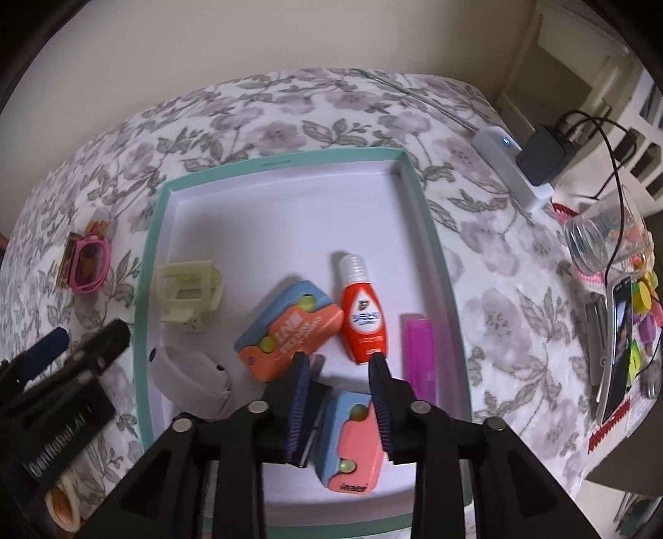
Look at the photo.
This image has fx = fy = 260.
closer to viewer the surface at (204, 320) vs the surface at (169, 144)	the surface at (204, 320)
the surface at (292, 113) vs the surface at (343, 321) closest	the surface at (343, 321)
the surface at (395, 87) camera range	11.1 in
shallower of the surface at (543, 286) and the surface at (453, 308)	the surface at (453, 308)
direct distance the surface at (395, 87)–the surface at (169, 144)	13.1 in
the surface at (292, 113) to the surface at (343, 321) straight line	10.4 in
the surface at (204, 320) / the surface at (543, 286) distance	12.0 in
